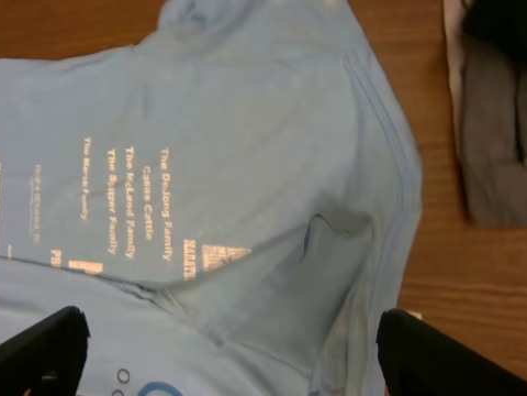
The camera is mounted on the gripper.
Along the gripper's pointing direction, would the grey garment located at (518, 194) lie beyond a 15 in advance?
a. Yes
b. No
b. No
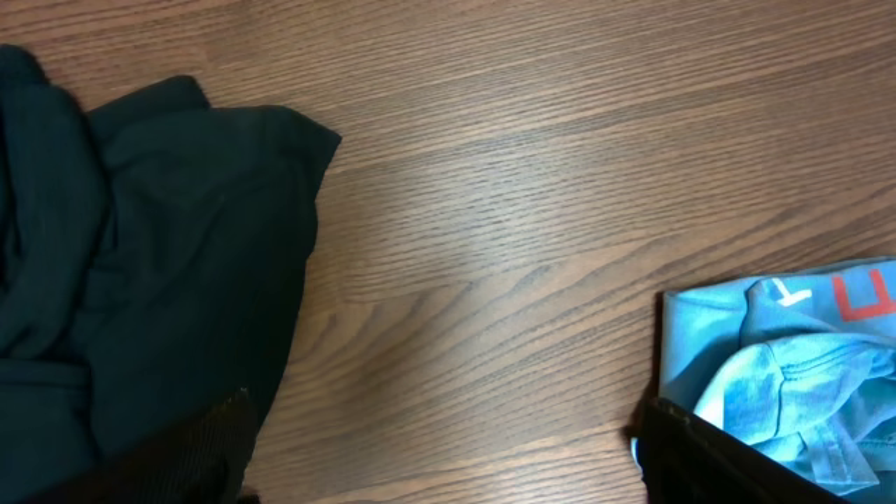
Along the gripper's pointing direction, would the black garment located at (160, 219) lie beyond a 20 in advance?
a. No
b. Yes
a. No
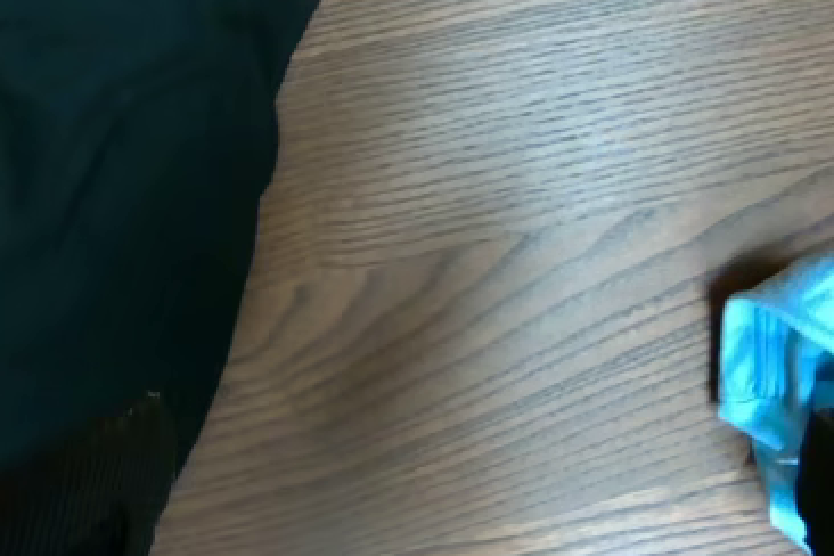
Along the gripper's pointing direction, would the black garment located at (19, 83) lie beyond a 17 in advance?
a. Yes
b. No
b. No
